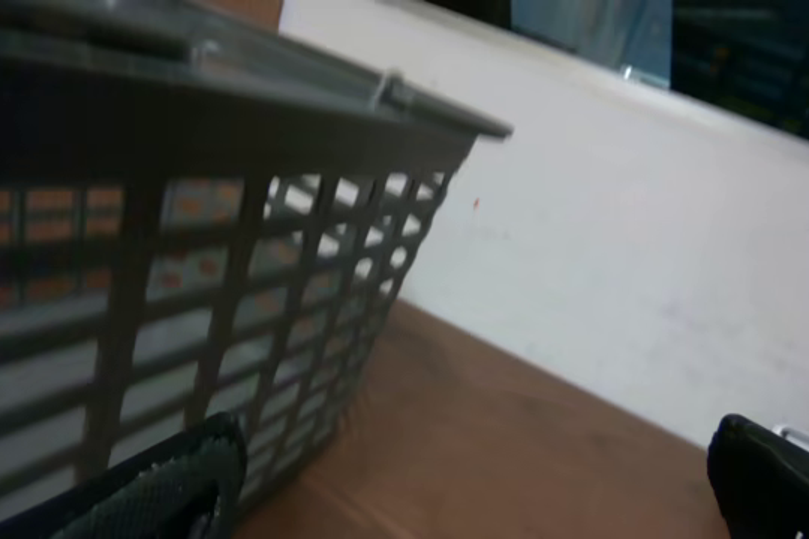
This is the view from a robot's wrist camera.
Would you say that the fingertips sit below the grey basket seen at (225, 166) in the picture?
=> Yes.
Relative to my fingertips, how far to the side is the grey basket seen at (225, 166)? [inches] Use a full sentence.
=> The left/right displacement of the grey basket relative to the tool tip is 2.6 inches to the left.
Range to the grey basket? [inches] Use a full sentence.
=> The camera sees the grey basket at a depth of 5.1 inches.
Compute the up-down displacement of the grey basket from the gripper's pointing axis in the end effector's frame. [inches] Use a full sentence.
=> The up/down move of the end effector in its own frame that lines it up with the grey basket is 1.6 inches up.
